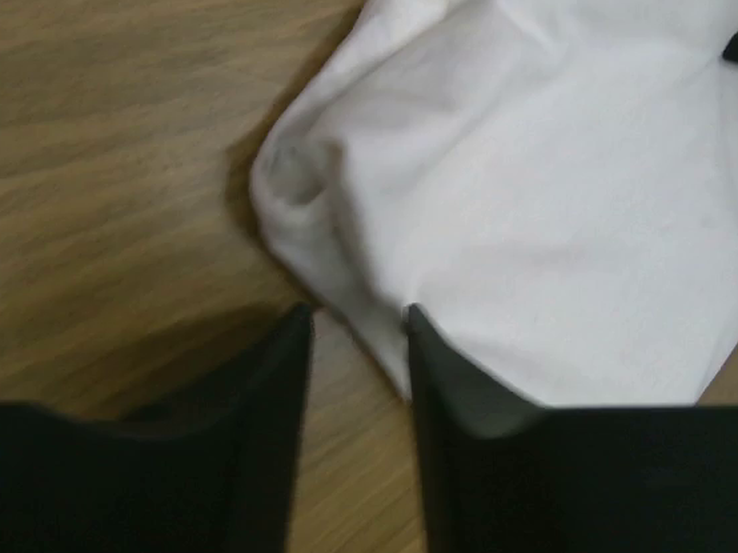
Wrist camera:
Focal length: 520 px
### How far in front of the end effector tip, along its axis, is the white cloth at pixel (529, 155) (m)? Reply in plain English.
The approach depth from the fingertips to the white cloth at pixel (529, 155) is about 0.06 metres.

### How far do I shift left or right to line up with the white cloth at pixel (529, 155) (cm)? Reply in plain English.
Lining my fingers up with the white cloth at pixel (529, 155) takes a sideways move of 6 centimetres to the right.

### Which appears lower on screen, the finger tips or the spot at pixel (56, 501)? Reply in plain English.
The spot at pixel (56, 501) is lower in the picture.

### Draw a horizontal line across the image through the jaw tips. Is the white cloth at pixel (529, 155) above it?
Yes.

